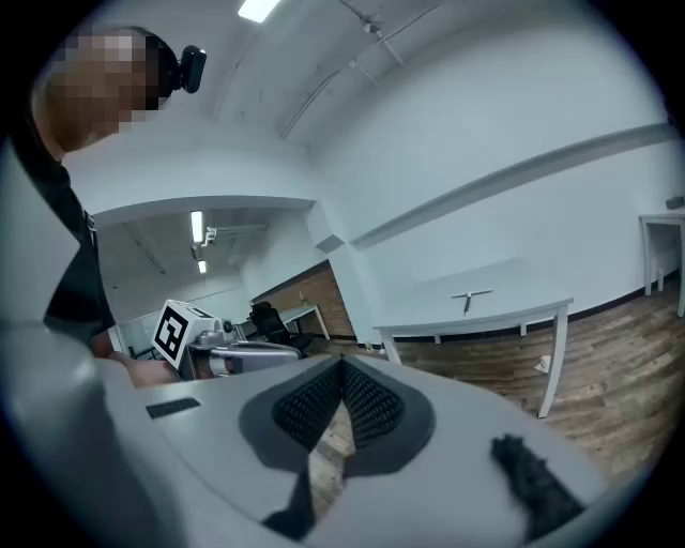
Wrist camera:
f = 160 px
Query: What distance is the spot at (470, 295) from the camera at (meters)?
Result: 0.74
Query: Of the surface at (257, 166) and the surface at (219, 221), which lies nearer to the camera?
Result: surface at (257, 166)
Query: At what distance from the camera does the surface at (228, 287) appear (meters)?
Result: 5.38
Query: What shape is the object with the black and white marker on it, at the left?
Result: It is a box shape with flat, square-looking faces.
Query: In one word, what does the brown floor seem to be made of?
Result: Wood
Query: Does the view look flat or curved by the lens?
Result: The view is strongly curved, as if taken through a fisheye lens, with dark corners.
